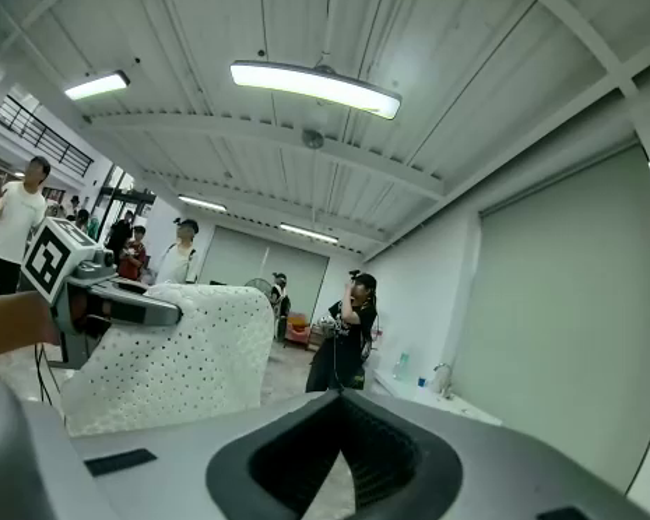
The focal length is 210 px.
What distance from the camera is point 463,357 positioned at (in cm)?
147.7

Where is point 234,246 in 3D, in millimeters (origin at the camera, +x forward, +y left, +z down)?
(5228, 2295, -362)

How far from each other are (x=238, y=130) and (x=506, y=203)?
2777 millimetres

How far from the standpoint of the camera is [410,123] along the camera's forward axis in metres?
1.638

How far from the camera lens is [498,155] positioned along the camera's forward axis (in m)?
1.321

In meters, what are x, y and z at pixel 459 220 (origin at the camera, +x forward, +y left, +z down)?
(2.061, -1.458, -0.472)

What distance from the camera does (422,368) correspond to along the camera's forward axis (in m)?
1.769

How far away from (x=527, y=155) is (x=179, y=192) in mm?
5576

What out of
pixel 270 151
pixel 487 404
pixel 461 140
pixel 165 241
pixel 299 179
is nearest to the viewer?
pixel 487 404

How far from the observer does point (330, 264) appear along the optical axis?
5068 millimetres

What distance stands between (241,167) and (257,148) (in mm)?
705

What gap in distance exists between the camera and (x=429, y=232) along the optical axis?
270.1cm

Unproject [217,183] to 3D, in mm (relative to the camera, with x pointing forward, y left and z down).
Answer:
(4082, 2195, -1578)

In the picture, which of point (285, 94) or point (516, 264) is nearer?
point (516, 264)

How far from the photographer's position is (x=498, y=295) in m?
1.365

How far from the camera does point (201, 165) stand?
11.329 feet

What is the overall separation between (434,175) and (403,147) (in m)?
0.512

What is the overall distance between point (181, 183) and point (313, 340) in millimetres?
4845

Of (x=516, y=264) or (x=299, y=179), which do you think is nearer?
(x=516, y=264)

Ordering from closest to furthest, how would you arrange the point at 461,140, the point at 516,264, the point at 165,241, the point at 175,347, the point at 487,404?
the point at 175,347
the point at 487,404
the point at 516,264
the point at 461,140
the point at 165,241

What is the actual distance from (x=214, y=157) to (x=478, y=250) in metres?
3.850

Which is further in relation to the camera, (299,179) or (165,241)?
(165,241)

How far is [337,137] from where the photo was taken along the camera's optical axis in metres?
2.110
